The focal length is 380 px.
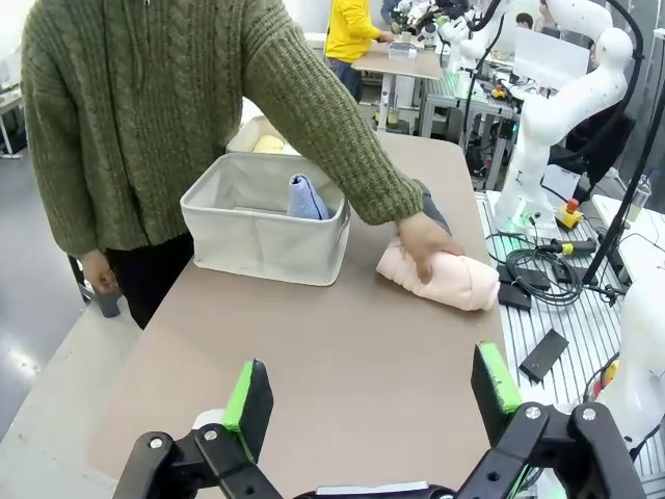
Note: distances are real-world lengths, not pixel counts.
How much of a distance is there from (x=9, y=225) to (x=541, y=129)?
351.4 cm

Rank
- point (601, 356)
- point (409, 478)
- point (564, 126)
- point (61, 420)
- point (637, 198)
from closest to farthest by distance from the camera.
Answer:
point (409, 478)
point (601, 356)
point (564, 126)
point (637, 198)
point (61, 420)

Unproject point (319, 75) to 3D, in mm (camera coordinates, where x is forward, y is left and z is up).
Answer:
(574, 20, 296)

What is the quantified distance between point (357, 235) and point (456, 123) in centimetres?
310.0

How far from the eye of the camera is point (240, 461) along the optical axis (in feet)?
0.269

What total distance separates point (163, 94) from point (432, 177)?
0.724m

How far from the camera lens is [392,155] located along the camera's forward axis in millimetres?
1087

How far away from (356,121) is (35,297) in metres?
2.192

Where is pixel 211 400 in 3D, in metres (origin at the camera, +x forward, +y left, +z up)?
(0.486, 0.169, -0.205)

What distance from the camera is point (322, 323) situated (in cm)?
60.4

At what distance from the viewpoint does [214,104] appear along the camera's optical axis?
0.633m

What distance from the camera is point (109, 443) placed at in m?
0.413

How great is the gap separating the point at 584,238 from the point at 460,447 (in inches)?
37.63

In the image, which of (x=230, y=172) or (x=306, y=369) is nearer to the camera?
(x=306, y=369)

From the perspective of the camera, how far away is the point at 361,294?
65.5cm

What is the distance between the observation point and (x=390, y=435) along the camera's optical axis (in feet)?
1.513

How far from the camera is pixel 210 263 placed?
2.225ft

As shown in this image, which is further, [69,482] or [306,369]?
[69,482]

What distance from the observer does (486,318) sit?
0.622 meters

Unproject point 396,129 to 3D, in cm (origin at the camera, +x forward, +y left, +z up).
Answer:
(284.2, -51.4, 99.0)

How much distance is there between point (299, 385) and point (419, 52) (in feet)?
10.148

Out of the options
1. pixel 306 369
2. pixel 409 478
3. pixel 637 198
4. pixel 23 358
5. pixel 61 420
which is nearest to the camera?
pixel 409 478

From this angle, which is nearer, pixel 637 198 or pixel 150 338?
pixel 150 338
